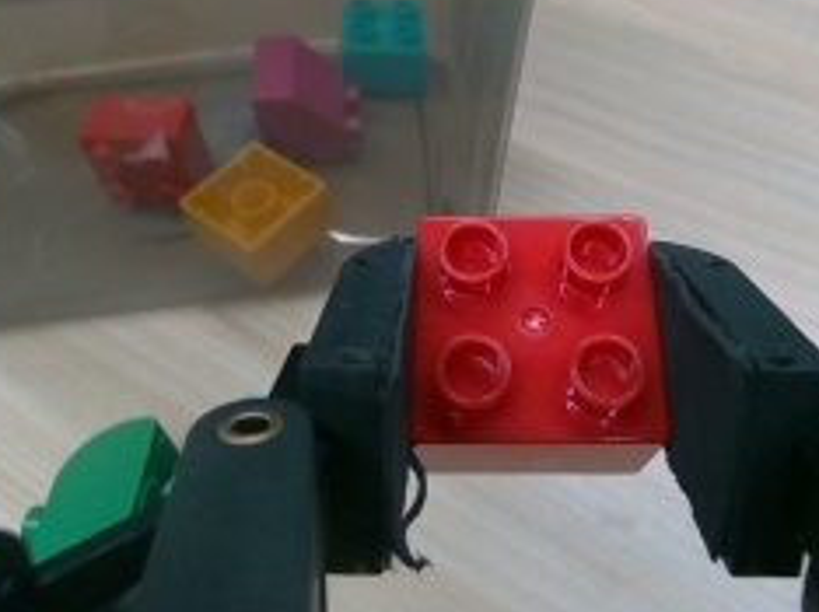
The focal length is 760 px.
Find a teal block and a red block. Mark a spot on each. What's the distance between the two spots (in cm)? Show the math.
Teal block: at (383, 29), depth ≈ 15.8 cm
Red block: at (141, 138), depth ≈ 17.1 cm
Gap in the image plane ≈ 6.0 cm
Depth gap = 17.1 - 15.8 = 1.3 cm
Distance = √(gap in the image plane² + depth gap²) = √(6.0² + 1.3²) = 6.1 cm
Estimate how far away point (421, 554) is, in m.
0.189
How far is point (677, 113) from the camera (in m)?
0.294
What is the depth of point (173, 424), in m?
0.212
